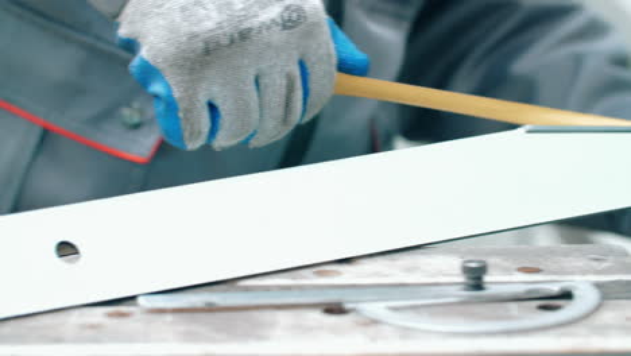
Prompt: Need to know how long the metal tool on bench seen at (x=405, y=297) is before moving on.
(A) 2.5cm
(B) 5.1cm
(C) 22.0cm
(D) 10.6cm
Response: C

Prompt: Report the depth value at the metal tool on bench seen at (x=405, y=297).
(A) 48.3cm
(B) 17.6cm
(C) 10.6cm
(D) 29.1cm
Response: A

